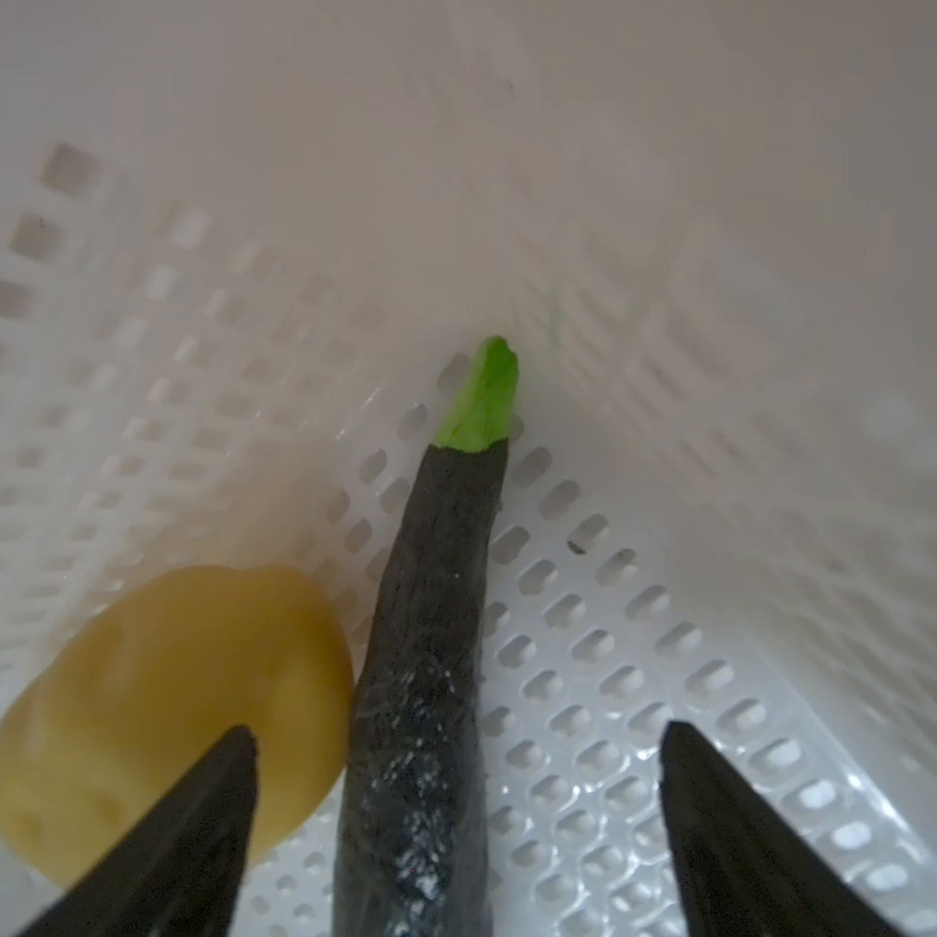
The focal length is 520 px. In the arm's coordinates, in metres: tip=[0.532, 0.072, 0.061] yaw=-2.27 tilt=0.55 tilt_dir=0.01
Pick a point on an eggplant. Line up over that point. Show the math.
Eggplant: at (412, 824)
Where the gripper would land: (477, 718)
Gap right in the picture: about -0.012 m
Gap up in the picture: about -0.020 m
Picture right, in the arm's axes = (cos(yaw), sin(yaw)) = (cos(-2.27), sin(-2.27)) = (-0.644, -0.765)
Picture up, in the arm's axes = (-sin(yaw), cos(yaw)) = (0.765, -0.644)
Move = gap right * picture right + gap up * picture up = -0.012 * (-0.644, -0.765) + (-0.020) * (0.765, -0.644) = (-0.008, 0.022) m
Target = tip + move = (0.532, 0.072) + (-0.008, 0.022) = (0.524, 0.094) m
Length of the move = sqrt((-0.008)^2 + 0.022^2) = 0.023 m
Already lined up (within 0.02 m)? 0.023 >= 0.02, so no
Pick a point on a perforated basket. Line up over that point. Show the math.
Perforated basket: at (105, 261)
Where the gripper would land: (477, 718)
Gap right in the picture: about -0.042 m
Gap up in the picture: about 0.078 m
Picture right, in the arm's axes = (cos(yaw), sin(yaw)) = (cos(-2.27), sin(-2.27)) = (-0.644, -0.765)
Picture up, in the arm's axes = (-sin(yaw), cos(yaw)) = (0.765, -0.644)
Move = gap right * picture right + gap up * picture up = -0.042 * (-0.644, -0.765) + 0.078 * (0.765, -0.644) = (0.087, -0.018) m
Target = tip + move = (0.532, 0.072) + (0.087, -0.018) = (0.619, 0.054) m
Length of the move = sqrt(0.087^2 + (-0.018)^2) = 0.089 m
Already lined up (within 0.02 m)? 0.089 >= 0.02, so no
